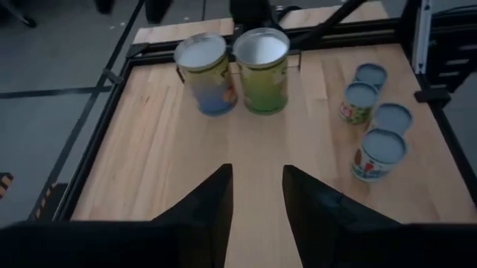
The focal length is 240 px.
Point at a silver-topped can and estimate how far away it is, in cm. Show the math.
Location: (381, 151)
Opposite edges: (365, 181), (392, 132)
Size in pixels = √((392 - 365)² + (181 - 132)²) = 56 px
True size ≈ 9.5 cm
Distance = focal length × true size / size in pixels = 240 × 9.5 / 56 = 40.7 cm
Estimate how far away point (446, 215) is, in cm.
38.1
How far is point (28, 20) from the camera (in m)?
2.845
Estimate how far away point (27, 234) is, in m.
0.034
